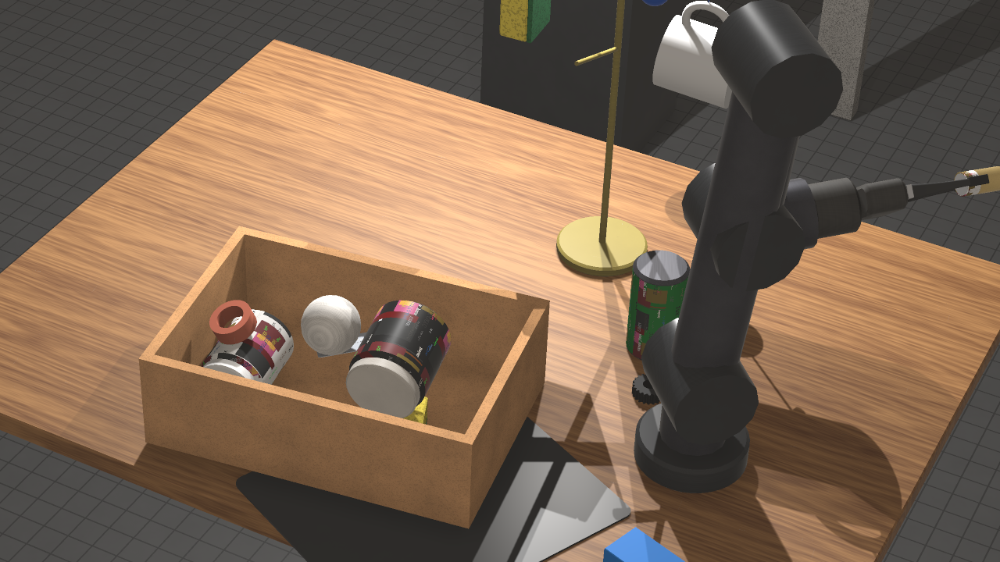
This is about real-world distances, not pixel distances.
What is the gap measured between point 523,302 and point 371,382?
220 mm

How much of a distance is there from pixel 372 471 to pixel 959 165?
7.603ft

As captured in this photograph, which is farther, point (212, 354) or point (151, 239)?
point (151, 239)

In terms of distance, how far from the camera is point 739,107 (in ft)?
7.202

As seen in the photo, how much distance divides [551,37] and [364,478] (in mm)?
1958

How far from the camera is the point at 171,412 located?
242.8cm

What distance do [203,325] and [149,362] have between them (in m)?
0.140

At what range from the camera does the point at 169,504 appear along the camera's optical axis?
11.675 feet

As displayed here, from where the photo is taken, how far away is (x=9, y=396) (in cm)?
252.8

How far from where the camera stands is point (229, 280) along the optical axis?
256.9 cm

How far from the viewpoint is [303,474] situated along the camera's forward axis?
2.416 meters

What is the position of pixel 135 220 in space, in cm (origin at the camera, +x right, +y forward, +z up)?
(-45.7, 280.2, 7.6)

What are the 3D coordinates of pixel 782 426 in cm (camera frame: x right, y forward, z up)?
(32.0, 253.4, -16.5)

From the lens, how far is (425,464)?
7.694ft

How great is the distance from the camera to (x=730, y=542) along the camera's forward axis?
2.381 metres

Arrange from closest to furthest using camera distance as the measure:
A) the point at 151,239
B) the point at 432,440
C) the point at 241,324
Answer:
the point at 432,440
the point at 241,324
the point at 151,239

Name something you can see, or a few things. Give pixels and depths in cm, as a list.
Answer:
- battery [980, 188]: 234.9 cm
